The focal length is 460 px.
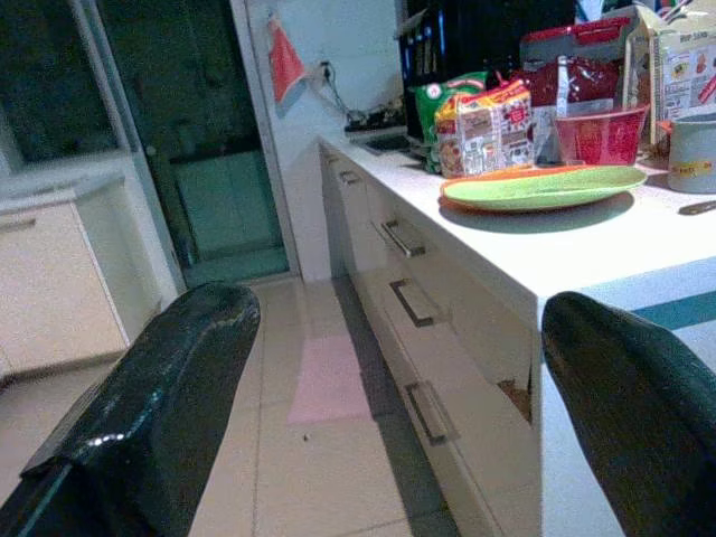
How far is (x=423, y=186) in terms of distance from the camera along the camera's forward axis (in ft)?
2.50

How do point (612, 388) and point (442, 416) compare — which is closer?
point (612, 388)

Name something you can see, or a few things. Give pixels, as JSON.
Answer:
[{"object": "pink mat", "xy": [330, 382]}, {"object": "dark glass door", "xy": [203, 134]}]

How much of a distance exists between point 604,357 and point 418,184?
0.73m

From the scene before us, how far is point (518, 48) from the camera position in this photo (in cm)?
85.4

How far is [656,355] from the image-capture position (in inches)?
2.70

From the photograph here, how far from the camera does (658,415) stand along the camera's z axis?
64mm

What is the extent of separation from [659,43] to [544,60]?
18.7 cm

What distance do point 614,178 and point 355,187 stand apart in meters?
0.81

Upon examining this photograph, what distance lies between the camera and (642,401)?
0.07m

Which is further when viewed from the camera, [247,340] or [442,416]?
[442,416]

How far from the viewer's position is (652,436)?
66 millimetres

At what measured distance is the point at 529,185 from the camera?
617 mm

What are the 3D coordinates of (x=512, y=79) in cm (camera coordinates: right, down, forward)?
(25.7, -31.9, 76.5)

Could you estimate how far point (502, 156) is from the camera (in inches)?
29.27

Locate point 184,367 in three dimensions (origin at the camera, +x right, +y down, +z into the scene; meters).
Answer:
(-0.026, 0.014, 0.067)

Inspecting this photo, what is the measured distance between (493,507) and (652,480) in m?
0.66

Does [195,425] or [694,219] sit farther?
[694,219]
